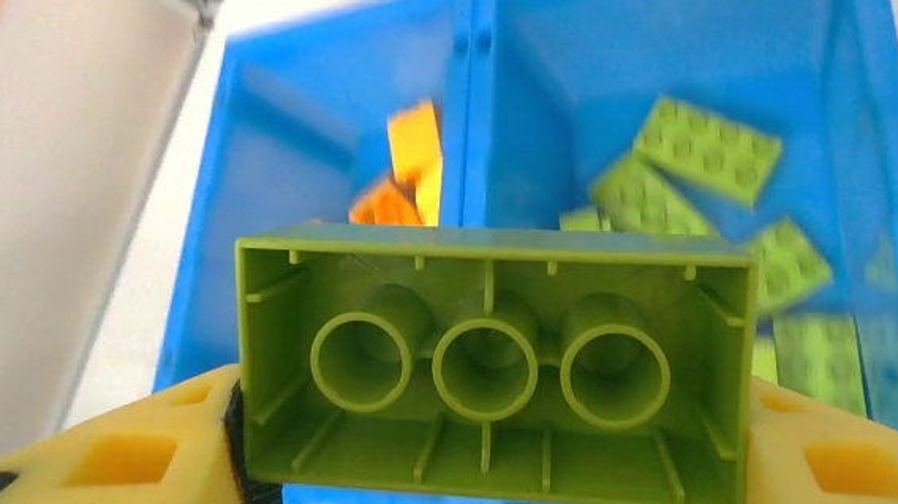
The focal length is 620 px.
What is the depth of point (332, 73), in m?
0.350
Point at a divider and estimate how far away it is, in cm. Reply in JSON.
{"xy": [470, 92], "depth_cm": 25.9}
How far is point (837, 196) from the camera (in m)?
0.285
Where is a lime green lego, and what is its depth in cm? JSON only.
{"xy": [490, 368], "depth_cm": 8.5}
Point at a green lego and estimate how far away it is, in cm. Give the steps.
Position in the image: (707, 147)
Opposite edges: (644, 125), (772, 176)
Size in pixels = sqrt((772 - 644)^2 + (176 - 125)^2) = 138 px
Real size ≈ 6.4 cm
Distance from the camera = focal length * real size / size in pixels = 620 * 6.4 / 138 = 28.8 cm
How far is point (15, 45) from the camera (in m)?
0.484
